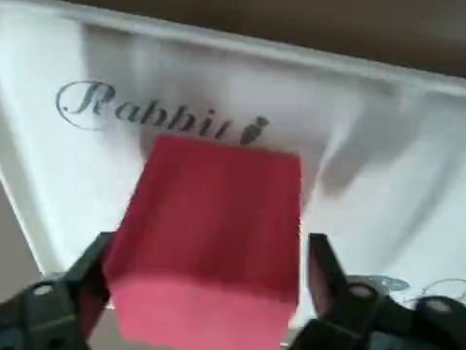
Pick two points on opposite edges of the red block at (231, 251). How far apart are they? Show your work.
True size ~ 6.0 cm
Edges: (116, 234), (298, 261)
Size in the image = sqrt((298 - 116)**2 + (261 - 234)**2) = 184 px
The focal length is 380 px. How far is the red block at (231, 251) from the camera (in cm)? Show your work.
Depth = focal length * true size / size in the image = 380 * 6.0 / 184 = 12.4 cm
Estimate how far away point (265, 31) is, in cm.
12.4
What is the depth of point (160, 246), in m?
0.120
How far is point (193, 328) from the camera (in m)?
0.127
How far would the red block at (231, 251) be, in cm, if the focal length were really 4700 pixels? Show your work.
Depth = focal length * true size / size in the image = 4700 * 6.0 / 184 = 153.3 cm
